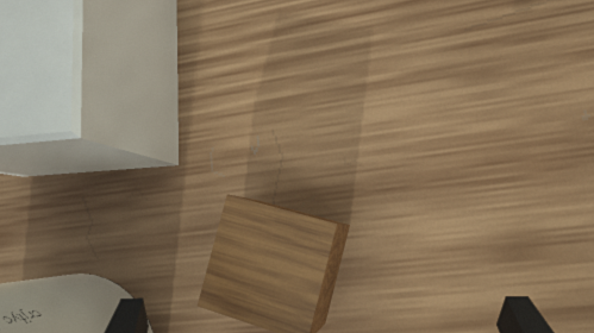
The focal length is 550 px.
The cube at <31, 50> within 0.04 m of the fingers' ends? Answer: No
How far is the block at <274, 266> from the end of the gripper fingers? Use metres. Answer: 0.028 m
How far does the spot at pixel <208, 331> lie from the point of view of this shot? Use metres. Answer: 0.166 m
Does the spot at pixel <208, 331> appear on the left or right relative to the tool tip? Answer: Left
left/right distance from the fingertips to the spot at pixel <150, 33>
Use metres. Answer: 0.045 m to the left
